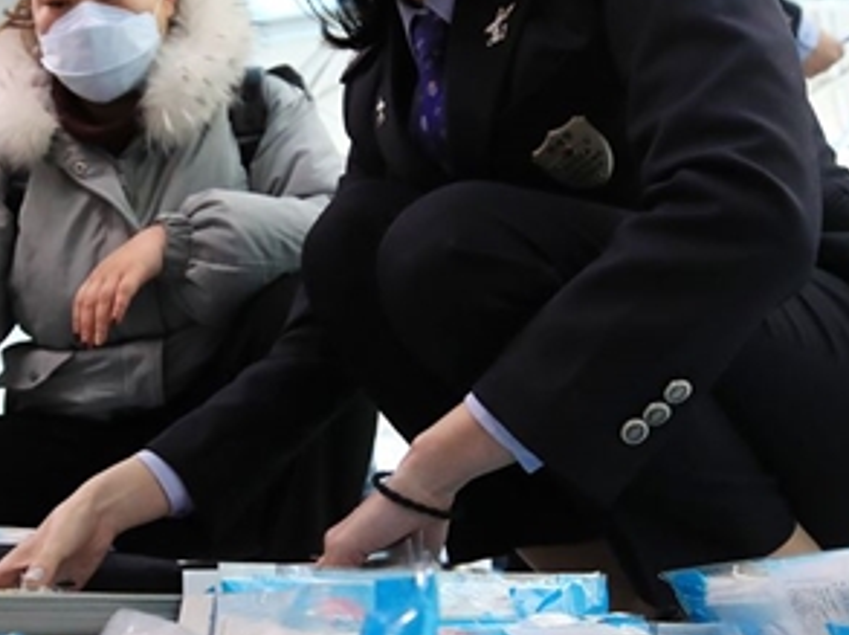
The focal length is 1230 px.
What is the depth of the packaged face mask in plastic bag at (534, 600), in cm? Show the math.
Opposite edges: (437, 598), (609, 594)
Physical span ≈ 10.0 cm
Span in the image = √((609 - 437)² + (598 - 594)²) = 172 px
Distance from the camera = focal length · physical span / span in the image = 1230 · 10.0 / 172 = 71.5 cm
